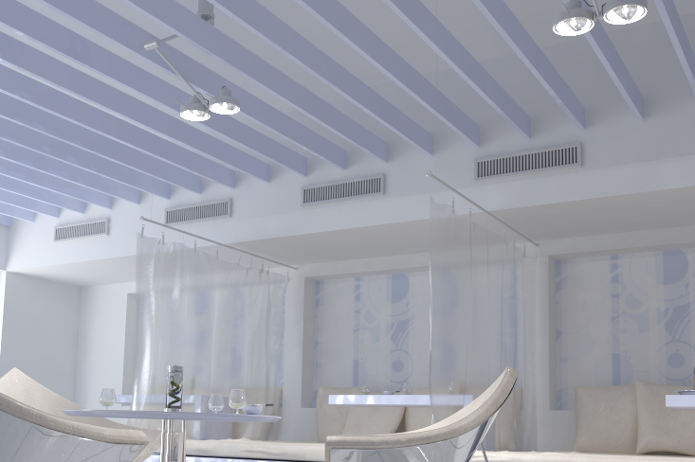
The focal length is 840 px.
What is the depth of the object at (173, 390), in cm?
325.8
